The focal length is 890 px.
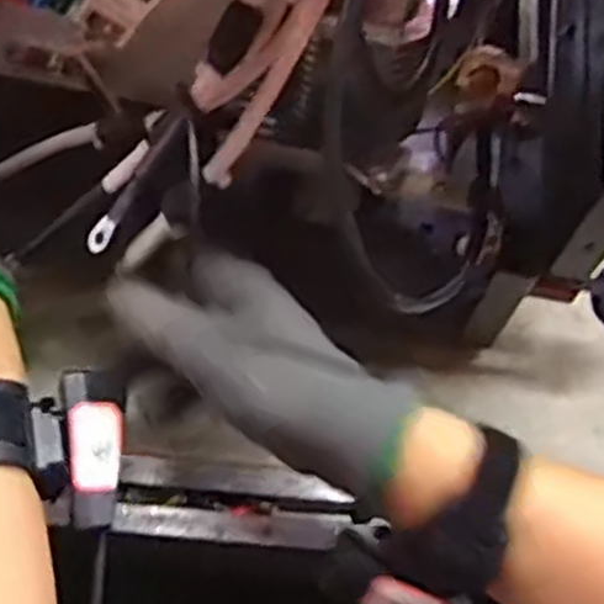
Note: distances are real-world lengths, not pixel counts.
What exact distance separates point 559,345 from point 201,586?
255 millimetres

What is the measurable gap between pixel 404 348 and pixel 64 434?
0.668ft

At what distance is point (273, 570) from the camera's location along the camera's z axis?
0.551 m

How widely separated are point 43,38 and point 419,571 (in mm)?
310

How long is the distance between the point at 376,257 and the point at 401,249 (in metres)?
0.015

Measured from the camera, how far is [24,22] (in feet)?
1.427

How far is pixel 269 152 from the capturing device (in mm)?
487

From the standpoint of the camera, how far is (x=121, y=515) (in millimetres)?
446

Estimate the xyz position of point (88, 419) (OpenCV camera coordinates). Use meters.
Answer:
(-0.092, 0.050, 0.381)

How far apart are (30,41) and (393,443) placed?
0.270 metres

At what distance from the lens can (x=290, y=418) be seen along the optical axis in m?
0.355

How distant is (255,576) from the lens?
0.550 meters

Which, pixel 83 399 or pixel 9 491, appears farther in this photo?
pixel 83 399

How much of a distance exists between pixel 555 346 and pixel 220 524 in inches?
8.26

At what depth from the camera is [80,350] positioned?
48.3 centimetres

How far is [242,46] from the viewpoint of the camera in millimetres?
361

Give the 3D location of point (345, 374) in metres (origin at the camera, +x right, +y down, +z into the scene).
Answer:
(0.017, 0.029, 0.367)

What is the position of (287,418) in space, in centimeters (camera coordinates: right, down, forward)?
(-0.6, 4.5, 35.5)

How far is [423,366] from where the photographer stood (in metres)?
0.503
